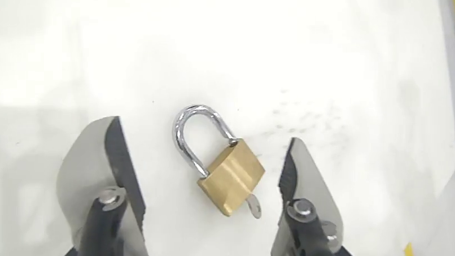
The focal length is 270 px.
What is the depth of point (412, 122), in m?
0.347
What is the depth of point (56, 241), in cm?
14.4
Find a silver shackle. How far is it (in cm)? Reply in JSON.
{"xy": [178, 129], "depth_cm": 17.4}
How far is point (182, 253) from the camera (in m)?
0.183
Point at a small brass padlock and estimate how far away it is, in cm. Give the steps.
Pixel: (231, 179)
Edges: (198, 181), (246, 144)
Apparent size = sqrt((246 - 198)^2 + (181 - 144)^2) = 61 px
Actual size ≈ 4.2 cm
Distance = focal length * actual size / apparent size = 270 * 4.2 / 61 = 18.6 cm
